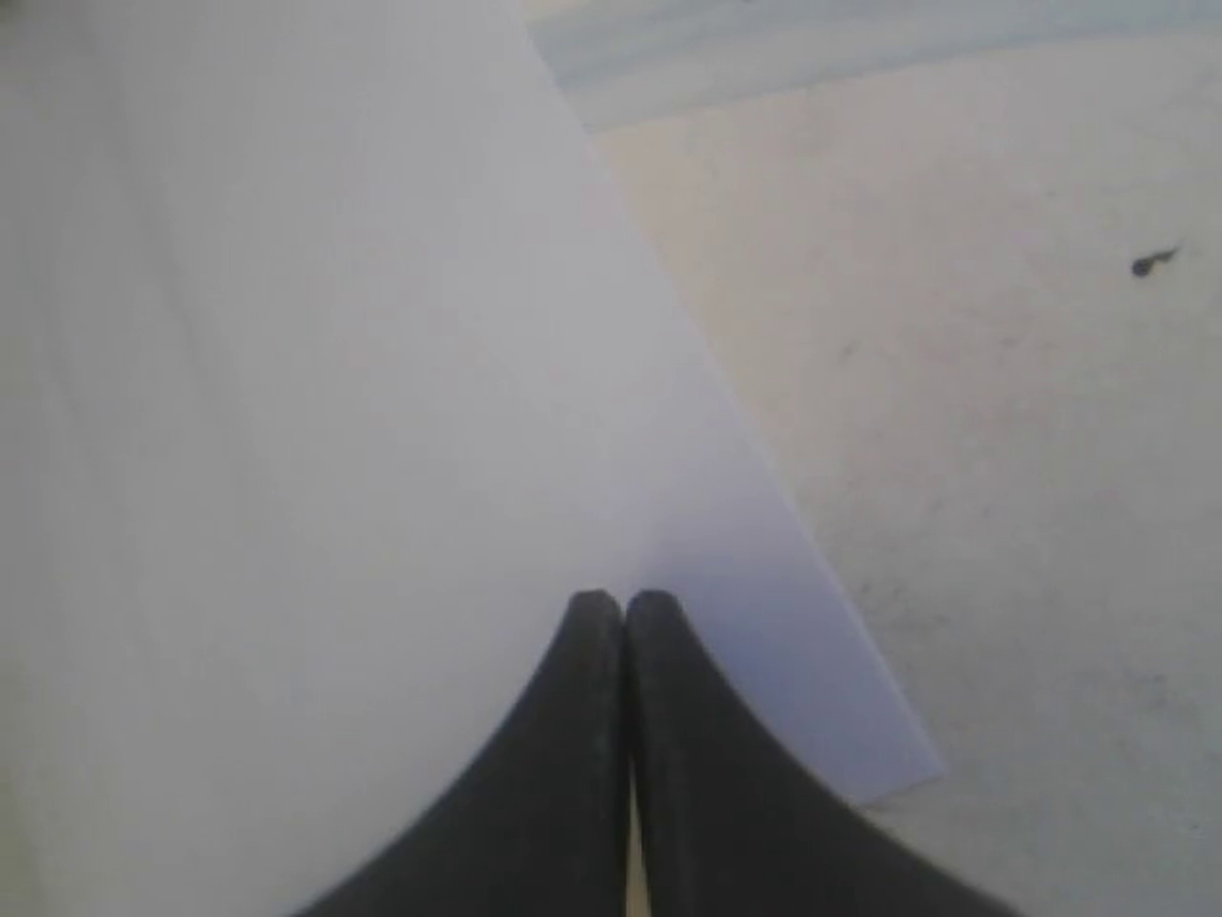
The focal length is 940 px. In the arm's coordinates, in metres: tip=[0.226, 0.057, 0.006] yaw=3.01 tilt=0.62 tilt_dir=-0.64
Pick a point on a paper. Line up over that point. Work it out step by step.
Paper: pixel (363, 386)
Spot straight below the gripper: (637, 672)
Offset right in the picture ~ -0.051 m
Offset up in the picture ~ 0.036 m
Picture right, in the arm's axes = (cos(yaw), sin(yaw)) = (cos(3.01), sin(3.01)) = (-0.991, 0.131)
Picture up, in the arm's axes = (-sin(yaw), cos(yaw)) = (-0.131, -0.991)
Move = offset right * picture right + offset up * picture up = -0.051 * (-0.991, 0.131) + 0.036 * (-0.131, -0.991) = (0.046, -0.042) m
Target = tip + move = (0.226, 0.057) + (0.046, -0.042) = (0.272, 0.015) m
Distance to move = sqrt(0.046**2 + (-0.042)**2) = 0.062 m
Lined up to begin with (within 0.02 m)? 0.062 >= 0.02, so no
